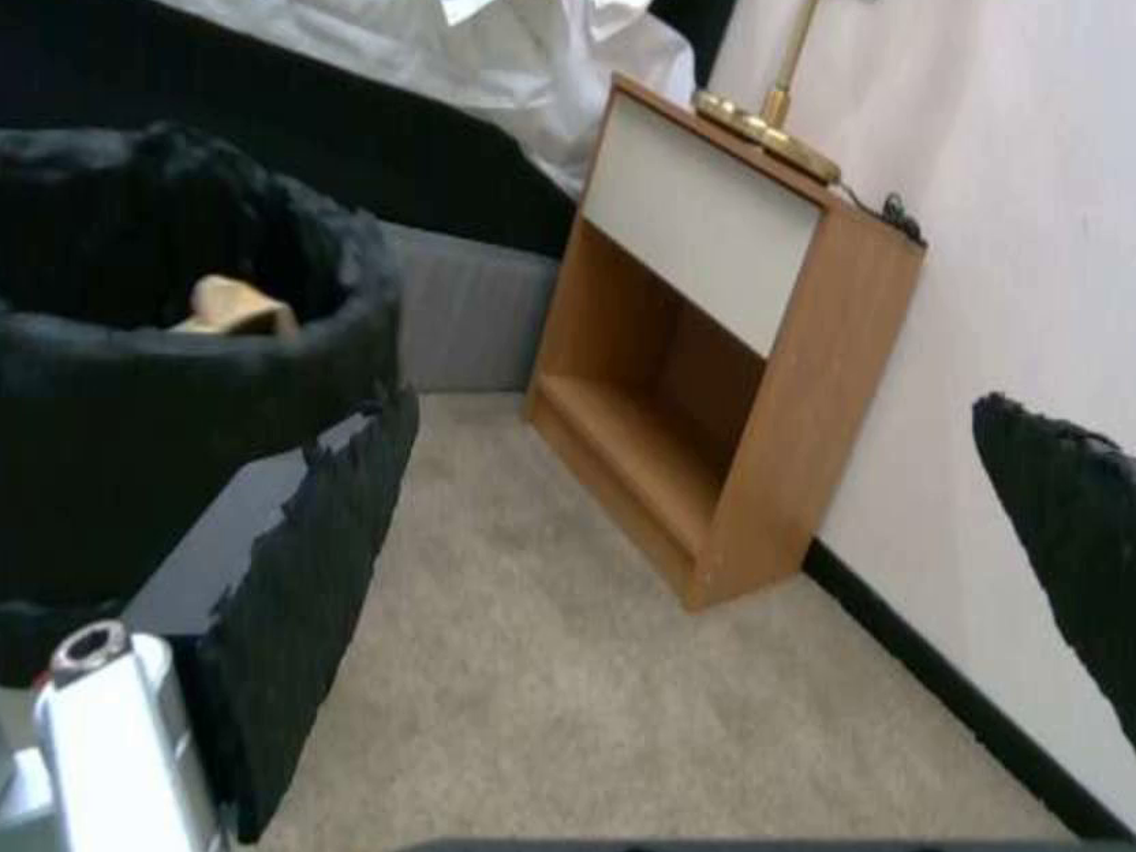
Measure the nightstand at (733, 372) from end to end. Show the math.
Real size ≈ 50.5 cm
Opposite edges: (553, 301), (862, 424)
Apparent size = √((862 - 553)² + (424 - 301)²) = 333 px
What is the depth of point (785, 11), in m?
1.16
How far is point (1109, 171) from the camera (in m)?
0.85
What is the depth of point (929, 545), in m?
1.00
